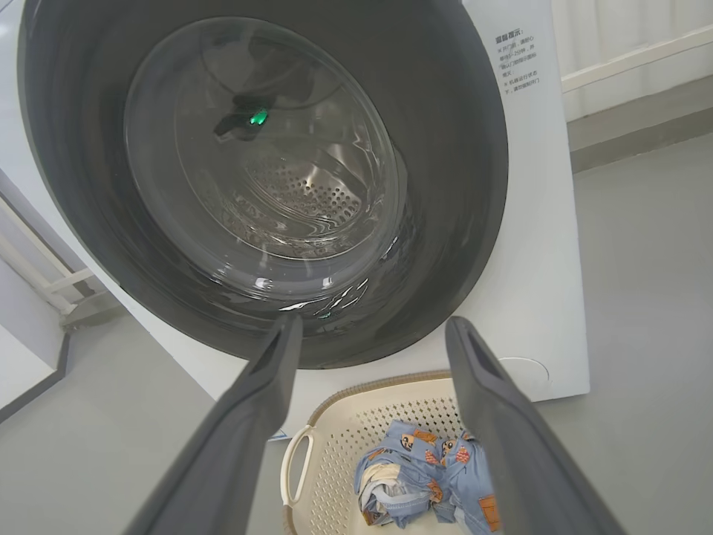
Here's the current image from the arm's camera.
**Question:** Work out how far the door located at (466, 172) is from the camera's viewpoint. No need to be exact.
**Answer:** 32 centimetres

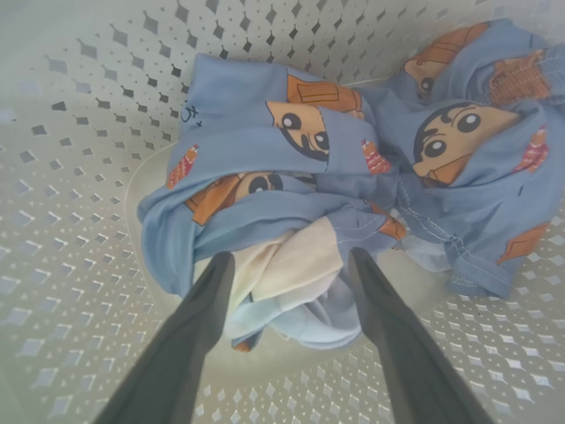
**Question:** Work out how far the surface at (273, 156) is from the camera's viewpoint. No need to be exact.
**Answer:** 13 centimetres

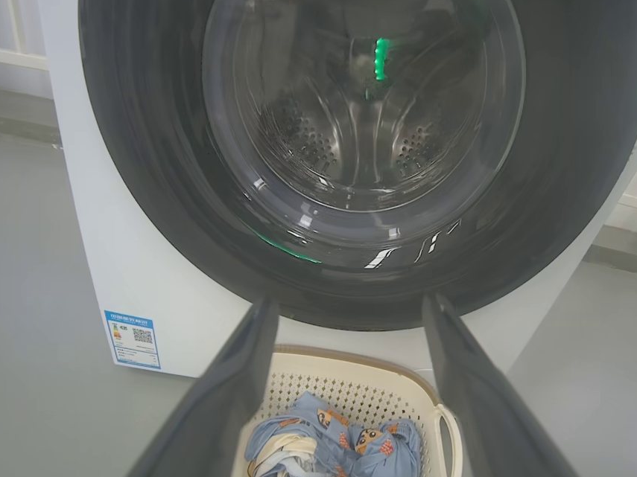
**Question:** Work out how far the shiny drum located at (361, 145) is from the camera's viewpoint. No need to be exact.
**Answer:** 42 centimetres

